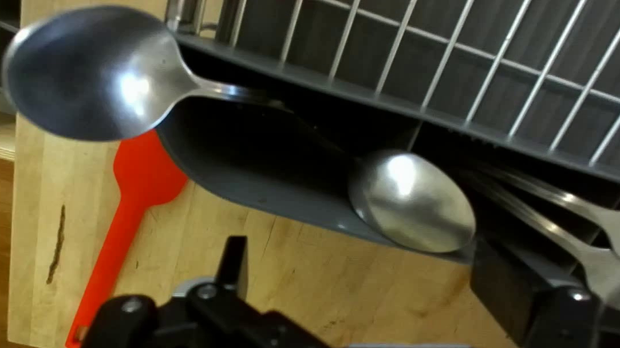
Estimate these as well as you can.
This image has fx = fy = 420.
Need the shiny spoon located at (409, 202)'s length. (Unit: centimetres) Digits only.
5.6
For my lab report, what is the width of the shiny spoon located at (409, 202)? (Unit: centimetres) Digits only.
3.4
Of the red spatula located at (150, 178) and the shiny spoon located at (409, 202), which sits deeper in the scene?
red spatula
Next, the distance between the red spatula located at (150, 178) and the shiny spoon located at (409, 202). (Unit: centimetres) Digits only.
21.8
